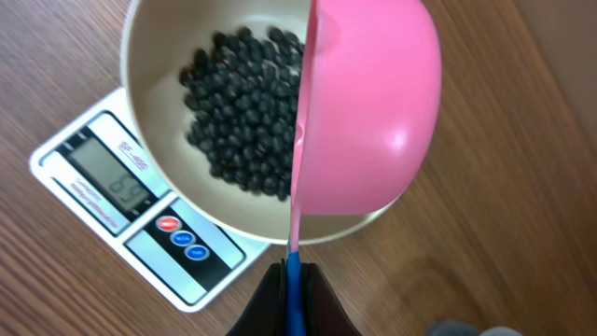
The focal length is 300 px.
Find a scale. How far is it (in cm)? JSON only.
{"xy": [187, 255], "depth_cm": 21.5}
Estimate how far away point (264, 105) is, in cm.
20.1
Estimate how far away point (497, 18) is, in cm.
34.3
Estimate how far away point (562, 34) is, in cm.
34.2
